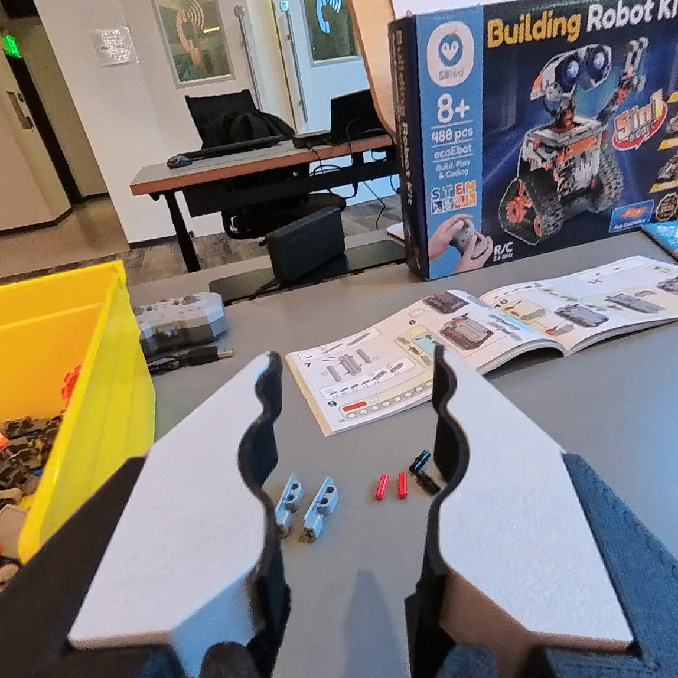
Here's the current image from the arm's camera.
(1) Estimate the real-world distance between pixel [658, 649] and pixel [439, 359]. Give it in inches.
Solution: They're about 3.2 inches apart.
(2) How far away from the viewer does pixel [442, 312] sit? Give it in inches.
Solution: Depth: 15.3 inches.
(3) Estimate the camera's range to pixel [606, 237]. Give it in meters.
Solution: About 0.544 meters from the camera.
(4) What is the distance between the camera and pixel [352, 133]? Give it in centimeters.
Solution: Maybe 174.6 centimeters.
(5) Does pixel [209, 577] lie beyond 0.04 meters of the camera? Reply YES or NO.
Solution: YES
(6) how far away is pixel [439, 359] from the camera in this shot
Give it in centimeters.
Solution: It's roughly 12.7 centimeters from the lens.
